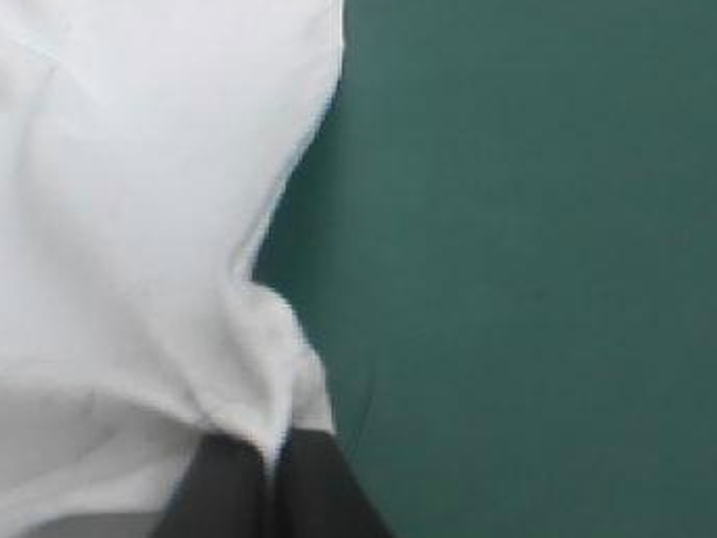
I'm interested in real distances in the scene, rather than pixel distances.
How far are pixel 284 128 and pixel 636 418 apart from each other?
14.2 centimetres

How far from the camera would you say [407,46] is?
1.160 ft

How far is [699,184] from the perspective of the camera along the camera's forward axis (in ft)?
1.126

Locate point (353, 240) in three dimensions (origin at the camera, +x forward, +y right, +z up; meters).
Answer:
(0.333, -0.002, 0.009)

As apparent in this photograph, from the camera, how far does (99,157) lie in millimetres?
330

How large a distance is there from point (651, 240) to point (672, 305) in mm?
21

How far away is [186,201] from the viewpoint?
326 millimetres

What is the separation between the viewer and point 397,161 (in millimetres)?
341

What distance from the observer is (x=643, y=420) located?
12.66 inches

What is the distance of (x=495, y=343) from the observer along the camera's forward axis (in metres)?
0.326

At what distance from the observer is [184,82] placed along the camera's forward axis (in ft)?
1.129

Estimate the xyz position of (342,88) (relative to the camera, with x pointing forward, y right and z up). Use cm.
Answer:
(34.8, -0.5, 6.1)

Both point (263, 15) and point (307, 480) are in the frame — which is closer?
point (307, 480)

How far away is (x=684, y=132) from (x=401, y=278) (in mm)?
105

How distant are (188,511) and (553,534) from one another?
23.3cm

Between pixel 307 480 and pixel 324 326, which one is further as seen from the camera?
pixel 324 326

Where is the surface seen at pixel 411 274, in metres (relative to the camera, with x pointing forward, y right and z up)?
(0.331, 0.017, -0.002)

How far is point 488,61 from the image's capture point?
1.157 ft

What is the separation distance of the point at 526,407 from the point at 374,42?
132 mm

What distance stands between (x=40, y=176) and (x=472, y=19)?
156 millimetres
